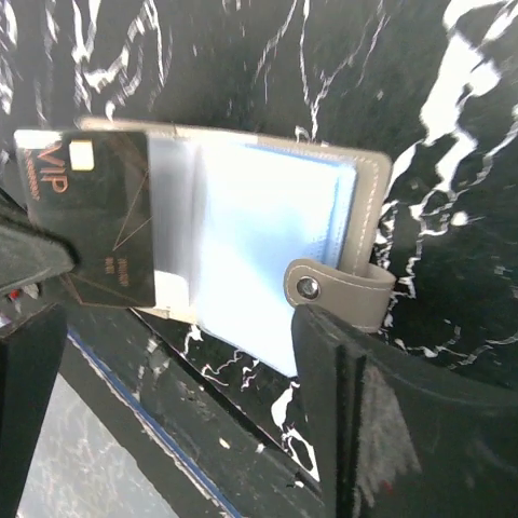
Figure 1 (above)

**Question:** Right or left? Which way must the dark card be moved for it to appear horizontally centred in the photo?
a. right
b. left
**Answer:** a

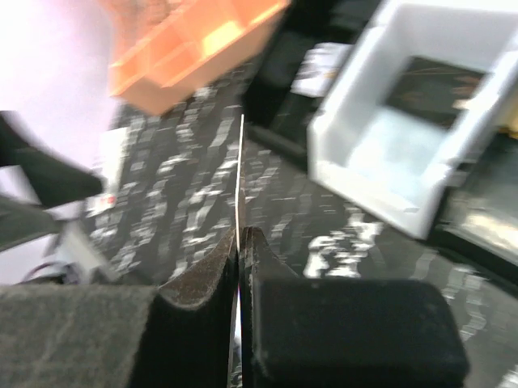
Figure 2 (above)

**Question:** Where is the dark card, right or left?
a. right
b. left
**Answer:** a

